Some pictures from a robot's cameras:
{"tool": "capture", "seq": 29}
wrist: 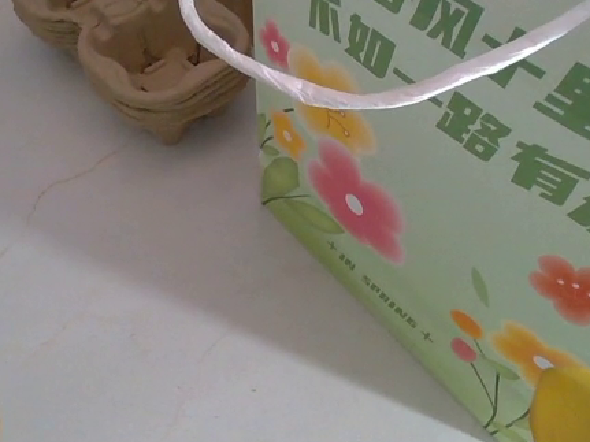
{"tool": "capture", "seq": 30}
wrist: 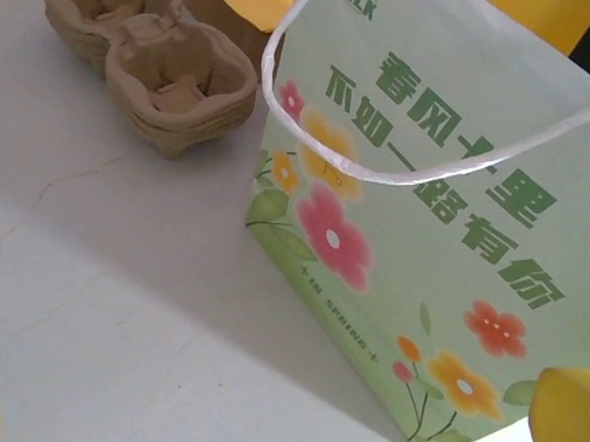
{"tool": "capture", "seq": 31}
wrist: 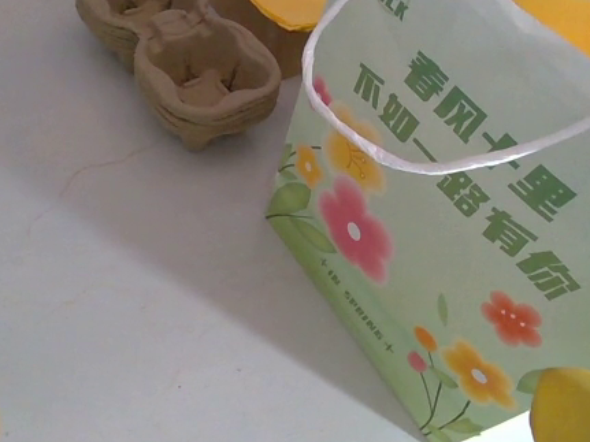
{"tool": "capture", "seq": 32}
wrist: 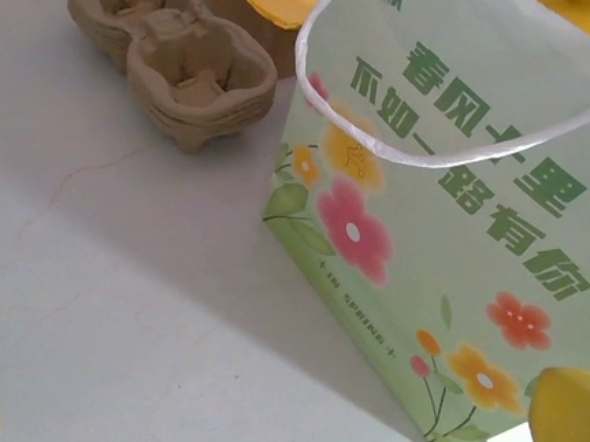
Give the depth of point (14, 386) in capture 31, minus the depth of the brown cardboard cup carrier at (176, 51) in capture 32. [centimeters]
-10.7 centimeters.

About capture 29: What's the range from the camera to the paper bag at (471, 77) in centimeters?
~10.5 centimeters.

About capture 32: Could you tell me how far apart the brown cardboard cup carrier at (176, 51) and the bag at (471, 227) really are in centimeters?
~29.2 centimeters.

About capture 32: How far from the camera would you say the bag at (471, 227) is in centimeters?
~24.1 centimeters.

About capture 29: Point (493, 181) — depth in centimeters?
~18.1 centimeters.

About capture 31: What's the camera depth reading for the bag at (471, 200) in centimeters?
~24.2 centimeters.

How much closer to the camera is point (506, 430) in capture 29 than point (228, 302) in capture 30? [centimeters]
9.8 centimeters.

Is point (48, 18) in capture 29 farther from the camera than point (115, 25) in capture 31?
No.

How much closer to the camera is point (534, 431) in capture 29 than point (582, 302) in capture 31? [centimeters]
12.1 centimeters.

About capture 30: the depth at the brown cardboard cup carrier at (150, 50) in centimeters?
~41.7 centimeters.

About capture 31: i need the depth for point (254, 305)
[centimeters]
~39.0 centimeters.

